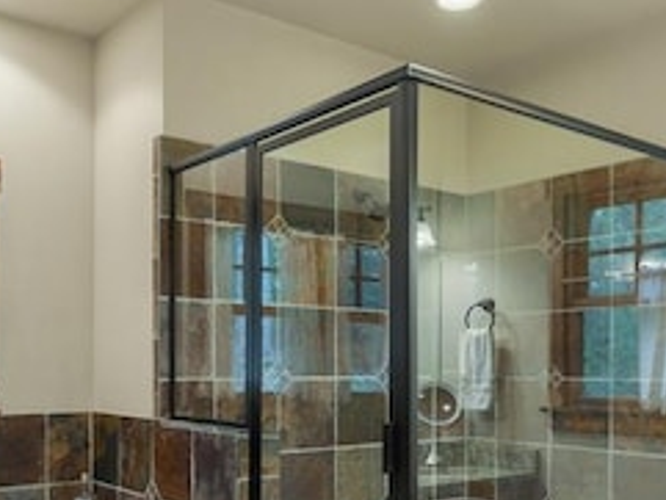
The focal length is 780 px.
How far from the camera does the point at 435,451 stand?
275cm

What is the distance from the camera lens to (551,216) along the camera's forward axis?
3.64 meters

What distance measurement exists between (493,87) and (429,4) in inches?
36.0

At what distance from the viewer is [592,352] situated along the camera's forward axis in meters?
3.43

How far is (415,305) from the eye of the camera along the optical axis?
231 centimetres

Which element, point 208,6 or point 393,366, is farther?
point 208,6

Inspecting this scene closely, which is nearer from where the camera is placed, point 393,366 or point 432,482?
point 393,366

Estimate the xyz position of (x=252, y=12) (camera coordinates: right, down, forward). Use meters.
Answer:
(-0.34, -0.98, 3.50)

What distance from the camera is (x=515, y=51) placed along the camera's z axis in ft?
13.1

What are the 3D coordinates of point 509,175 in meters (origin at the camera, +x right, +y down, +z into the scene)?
(0.82, -0.32, 3.72)

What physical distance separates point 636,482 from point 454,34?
2171 mm

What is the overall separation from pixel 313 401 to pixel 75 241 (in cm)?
145

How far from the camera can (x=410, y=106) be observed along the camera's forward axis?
2343 millimetres

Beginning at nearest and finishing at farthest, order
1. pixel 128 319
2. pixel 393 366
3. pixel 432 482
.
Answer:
pixel 393 366 < pixel 432 482 < pixel 128 319

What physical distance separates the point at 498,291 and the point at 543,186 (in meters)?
0.51

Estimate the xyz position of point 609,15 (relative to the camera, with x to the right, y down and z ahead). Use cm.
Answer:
(119, -98, 357)

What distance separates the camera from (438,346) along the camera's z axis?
2.79 metres

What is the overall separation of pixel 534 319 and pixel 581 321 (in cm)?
22

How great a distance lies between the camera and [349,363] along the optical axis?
2736 millimetres

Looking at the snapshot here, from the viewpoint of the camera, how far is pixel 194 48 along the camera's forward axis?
10.9ft

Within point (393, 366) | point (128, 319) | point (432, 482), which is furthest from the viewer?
point (128, 319)

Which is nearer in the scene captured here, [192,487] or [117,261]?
[192,487]

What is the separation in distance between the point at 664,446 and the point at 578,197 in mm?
1131
